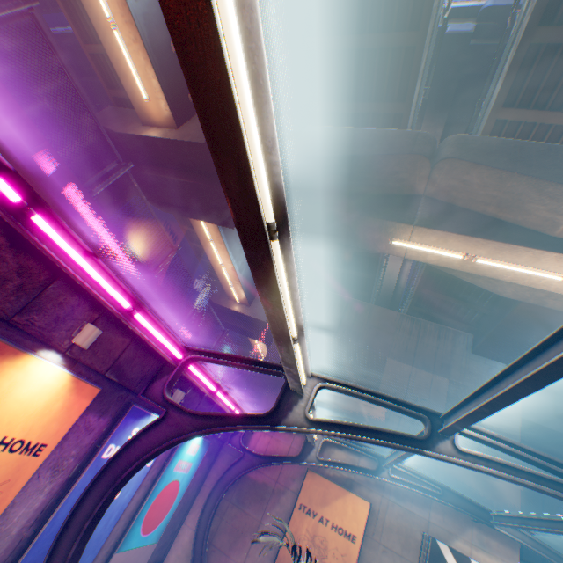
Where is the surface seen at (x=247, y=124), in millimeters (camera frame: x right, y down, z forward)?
(-228, -1058, 1897)

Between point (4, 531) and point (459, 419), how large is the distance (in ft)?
27.7

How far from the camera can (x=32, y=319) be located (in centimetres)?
468

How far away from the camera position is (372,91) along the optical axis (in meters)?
9.23

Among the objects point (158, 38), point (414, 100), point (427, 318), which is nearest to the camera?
point (414, 100)

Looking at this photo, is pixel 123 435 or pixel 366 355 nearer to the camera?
pixel 123 435

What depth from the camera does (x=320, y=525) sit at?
1076cm

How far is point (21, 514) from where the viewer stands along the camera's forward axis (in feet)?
18.0

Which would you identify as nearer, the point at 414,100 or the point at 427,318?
the point at 414,100

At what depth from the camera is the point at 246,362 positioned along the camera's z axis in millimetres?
6762

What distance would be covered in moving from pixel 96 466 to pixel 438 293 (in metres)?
15.4

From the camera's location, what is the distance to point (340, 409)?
13.9 metres

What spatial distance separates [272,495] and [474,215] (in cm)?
1346

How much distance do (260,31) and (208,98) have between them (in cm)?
49

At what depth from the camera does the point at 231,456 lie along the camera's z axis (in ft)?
43.6

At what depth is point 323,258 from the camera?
54.4ft

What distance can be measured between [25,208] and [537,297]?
1329 cm

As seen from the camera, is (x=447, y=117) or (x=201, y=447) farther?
(x=447, y=117)

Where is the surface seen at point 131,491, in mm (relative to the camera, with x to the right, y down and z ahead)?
(-4308, 6027, 8086)

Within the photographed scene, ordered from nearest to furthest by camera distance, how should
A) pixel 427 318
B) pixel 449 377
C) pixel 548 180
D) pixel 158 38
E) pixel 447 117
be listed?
pixel 548 180 < pixel 158 38 < pixel 449 377 < pixel 427 318 < pixel 447 117

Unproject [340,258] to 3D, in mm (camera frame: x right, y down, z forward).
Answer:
(3424, -1344, 16234)

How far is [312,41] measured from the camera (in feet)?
28.1

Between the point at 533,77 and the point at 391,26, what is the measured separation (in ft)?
13.4
